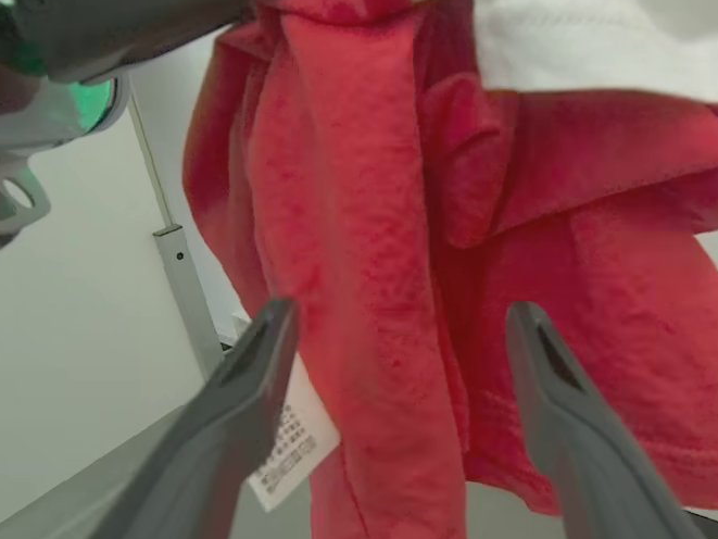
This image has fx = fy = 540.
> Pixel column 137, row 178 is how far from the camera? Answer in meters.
About 0.795 meters.
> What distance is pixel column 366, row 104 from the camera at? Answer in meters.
About 0.106 meters.
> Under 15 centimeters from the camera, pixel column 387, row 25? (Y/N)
Y.
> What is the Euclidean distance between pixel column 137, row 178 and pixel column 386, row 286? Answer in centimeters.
About 76.9 centimeters.
